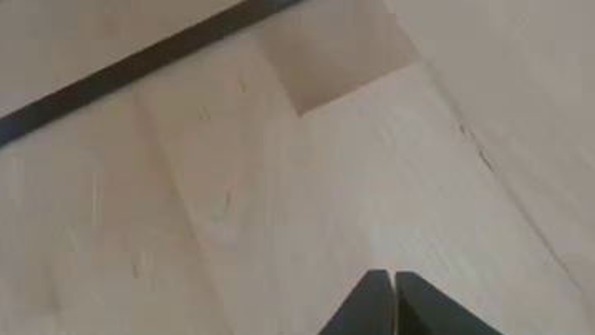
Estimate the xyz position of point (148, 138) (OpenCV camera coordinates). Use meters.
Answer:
(-0.051, -0.010, 0.192)

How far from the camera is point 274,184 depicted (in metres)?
0.18

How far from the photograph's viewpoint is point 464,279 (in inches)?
5.94

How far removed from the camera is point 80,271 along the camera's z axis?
0.17 meters

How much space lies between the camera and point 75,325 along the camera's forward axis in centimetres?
16.6

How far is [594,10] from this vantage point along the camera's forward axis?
18.5 cm

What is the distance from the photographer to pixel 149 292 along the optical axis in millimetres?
166

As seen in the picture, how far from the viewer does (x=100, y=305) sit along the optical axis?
0.549 ft

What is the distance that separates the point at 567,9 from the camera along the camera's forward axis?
0.613 feet

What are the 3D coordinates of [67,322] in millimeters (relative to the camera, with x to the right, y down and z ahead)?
(-69, 47, 167)

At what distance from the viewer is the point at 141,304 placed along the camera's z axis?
0.17 metres

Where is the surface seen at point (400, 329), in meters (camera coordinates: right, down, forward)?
(0.017, 0.027, 0.086)
